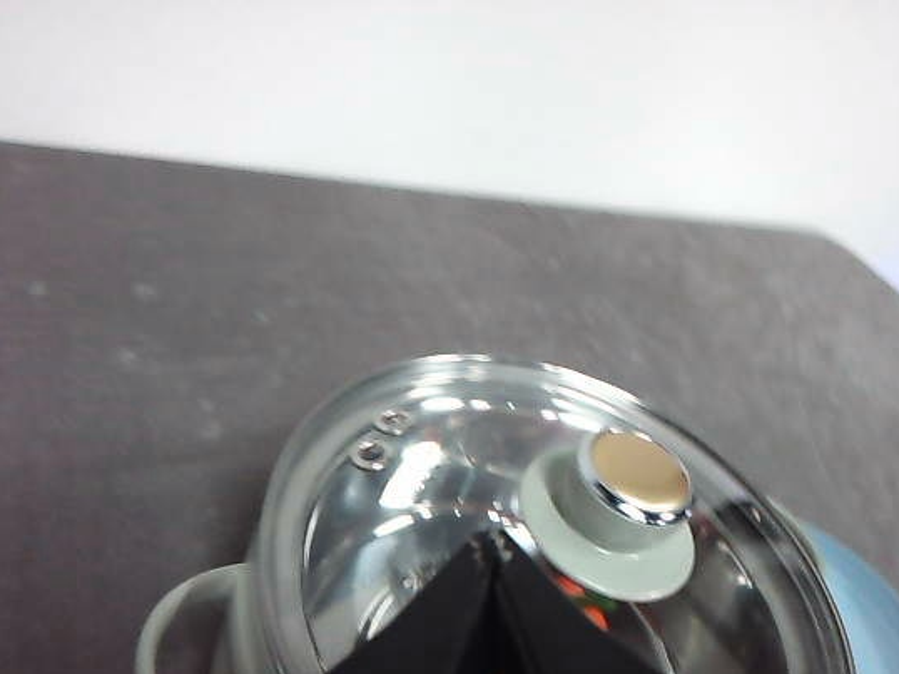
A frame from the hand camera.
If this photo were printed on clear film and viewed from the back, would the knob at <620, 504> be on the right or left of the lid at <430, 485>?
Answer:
Left
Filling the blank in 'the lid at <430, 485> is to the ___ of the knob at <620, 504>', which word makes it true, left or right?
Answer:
Left
